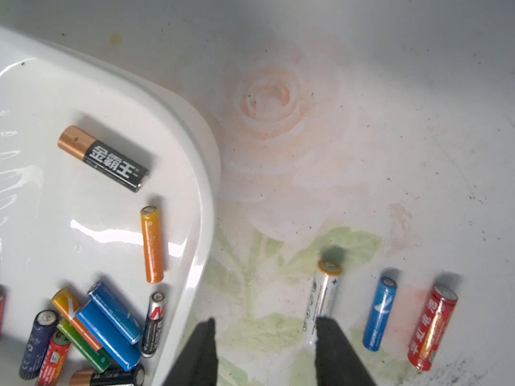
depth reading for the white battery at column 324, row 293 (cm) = 18.7
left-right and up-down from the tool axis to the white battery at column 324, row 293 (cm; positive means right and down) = (3.8, 6.7)
